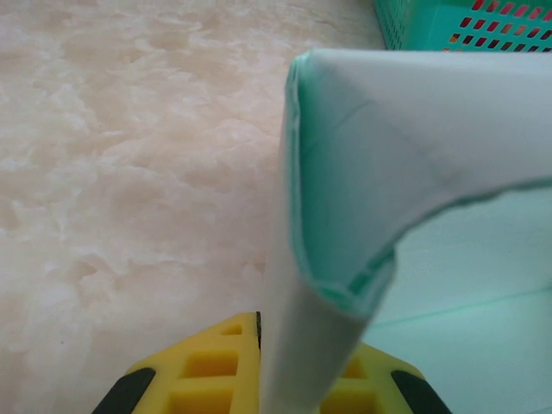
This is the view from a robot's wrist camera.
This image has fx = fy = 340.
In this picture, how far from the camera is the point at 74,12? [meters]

Its depth is about 0.335 m.

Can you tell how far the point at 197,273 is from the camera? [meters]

I'd say 0.187 m.

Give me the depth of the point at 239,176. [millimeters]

Looks like 232 mm.

